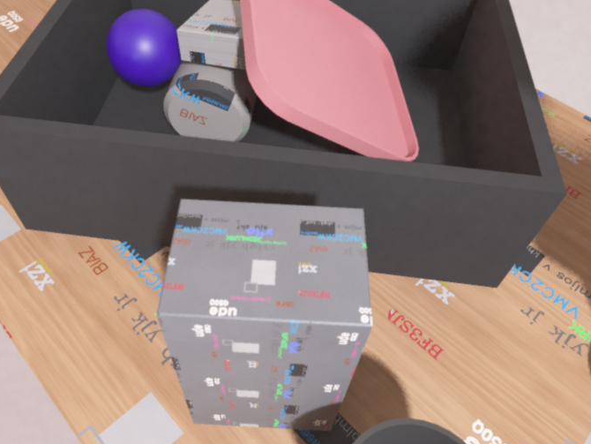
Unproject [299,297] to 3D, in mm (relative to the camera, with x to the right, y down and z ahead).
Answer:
(2, 33, 224)

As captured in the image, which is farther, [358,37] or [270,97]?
[358,37]

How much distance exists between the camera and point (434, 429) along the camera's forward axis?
0.866 ft

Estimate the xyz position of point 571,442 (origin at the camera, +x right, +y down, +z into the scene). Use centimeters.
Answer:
(18.6, 14.9, 35.4)

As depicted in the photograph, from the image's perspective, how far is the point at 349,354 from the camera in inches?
9.58

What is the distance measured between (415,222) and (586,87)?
1.900m

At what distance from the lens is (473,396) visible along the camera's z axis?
1.209ft

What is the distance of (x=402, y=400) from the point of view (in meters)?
0.364

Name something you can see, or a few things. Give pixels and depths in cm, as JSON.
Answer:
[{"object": "tray", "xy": [321, 65], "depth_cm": 42.2}, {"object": "ball", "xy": [144, 48], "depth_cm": 41.9}, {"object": "box", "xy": [265, 311], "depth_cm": 21.9}]

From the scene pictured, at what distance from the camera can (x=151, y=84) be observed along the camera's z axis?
44.8cm

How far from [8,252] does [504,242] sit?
0.393 metres

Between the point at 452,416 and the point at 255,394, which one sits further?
the point at 452,416

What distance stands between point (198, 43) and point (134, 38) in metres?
0.054

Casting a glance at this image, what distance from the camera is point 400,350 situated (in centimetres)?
38.6

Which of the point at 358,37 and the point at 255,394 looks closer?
the point at 255,394

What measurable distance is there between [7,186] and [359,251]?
0.962 feet

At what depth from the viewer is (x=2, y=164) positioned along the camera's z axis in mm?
364

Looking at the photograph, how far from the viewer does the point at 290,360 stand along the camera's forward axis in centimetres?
25.1
